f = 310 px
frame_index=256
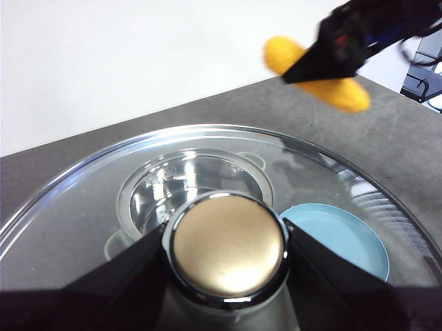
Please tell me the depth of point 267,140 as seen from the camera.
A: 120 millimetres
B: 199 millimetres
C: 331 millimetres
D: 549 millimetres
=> B
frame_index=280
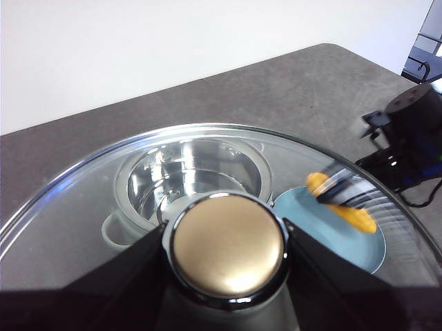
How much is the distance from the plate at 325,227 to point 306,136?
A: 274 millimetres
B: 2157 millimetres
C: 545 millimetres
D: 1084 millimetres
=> A
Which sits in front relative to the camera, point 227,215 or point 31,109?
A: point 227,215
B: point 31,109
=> A
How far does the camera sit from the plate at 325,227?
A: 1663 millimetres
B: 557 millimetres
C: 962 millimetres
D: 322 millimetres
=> B
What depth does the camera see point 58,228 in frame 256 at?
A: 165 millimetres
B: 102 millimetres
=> A
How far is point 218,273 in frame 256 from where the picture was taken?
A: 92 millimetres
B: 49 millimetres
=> A
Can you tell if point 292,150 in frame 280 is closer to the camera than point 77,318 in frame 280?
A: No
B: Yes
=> A
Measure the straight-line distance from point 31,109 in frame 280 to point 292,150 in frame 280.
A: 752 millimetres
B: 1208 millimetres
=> A
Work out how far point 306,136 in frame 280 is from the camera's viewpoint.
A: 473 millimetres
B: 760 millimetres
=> B
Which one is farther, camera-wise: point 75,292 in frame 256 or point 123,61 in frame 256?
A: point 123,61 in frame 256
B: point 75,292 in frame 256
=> A
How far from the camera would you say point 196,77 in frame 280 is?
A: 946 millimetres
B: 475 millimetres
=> A
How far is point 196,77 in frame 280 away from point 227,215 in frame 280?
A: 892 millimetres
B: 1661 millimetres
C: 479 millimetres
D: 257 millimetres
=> A
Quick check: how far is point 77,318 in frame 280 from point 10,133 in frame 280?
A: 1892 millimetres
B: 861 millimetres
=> B
